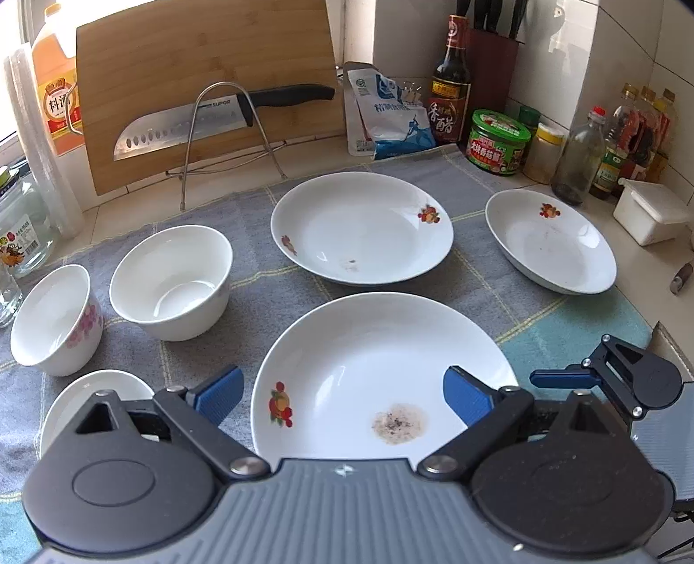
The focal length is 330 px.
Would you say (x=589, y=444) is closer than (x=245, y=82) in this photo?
Yes

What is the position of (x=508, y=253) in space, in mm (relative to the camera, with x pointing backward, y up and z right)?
(-305, 30, 163)

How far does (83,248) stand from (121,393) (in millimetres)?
279

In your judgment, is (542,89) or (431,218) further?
(542,89)

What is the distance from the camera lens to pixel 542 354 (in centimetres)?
25.7

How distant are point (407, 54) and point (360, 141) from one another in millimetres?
205

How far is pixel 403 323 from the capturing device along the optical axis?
0.840ft

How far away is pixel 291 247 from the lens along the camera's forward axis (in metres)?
0.312

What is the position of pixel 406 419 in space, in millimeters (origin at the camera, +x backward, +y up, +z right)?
(-218, -97, 42)

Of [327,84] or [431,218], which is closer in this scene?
[431,218]

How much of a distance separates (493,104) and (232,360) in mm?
583

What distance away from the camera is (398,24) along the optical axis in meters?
0.434

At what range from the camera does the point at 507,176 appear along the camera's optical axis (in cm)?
48.3

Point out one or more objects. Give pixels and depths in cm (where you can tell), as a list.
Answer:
- green jar (498, 142): 44.1 cm
- salt bag (391, 118): 46.1 cm
- white box (647, 215)
- glass jar (17, 228)
- plain bowl (171, 282): 28.4 cm
- cutting board (206, 79): 33.4 cm

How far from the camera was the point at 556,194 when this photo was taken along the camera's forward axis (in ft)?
1.490

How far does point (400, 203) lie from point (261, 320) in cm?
20.8

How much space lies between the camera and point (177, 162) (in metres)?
0.360

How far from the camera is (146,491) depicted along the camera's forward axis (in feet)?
0.146
